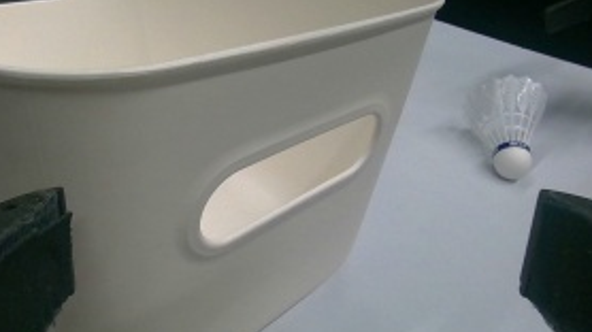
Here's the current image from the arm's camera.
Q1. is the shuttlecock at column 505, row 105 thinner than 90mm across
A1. yes

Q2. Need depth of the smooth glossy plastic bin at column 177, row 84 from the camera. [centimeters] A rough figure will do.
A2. 10cm

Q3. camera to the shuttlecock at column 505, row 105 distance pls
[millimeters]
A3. 358mm

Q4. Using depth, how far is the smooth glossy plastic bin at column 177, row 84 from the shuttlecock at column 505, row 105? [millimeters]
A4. 339mm

